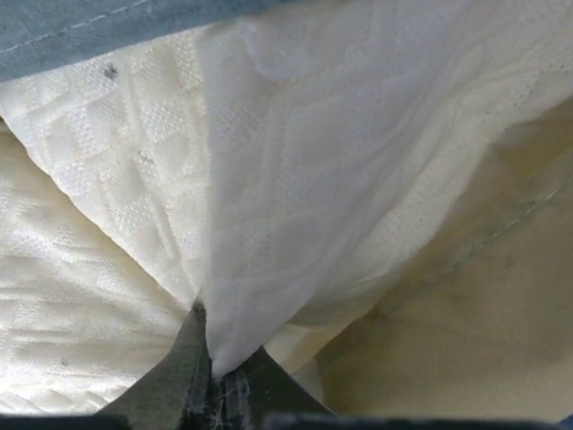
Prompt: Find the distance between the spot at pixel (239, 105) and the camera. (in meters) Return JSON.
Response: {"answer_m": 0.106}

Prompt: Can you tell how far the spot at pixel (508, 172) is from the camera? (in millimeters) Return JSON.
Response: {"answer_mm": 148}

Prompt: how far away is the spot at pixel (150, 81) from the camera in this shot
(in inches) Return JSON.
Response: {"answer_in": 4.5}

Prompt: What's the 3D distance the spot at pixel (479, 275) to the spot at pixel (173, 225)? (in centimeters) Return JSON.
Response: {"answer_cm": 8.6}

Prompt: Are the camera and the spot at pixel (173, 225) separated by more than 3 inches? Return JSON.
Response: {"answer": true}

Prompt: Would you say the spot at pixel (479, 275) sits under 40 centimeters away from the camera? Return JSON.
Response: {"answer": true}

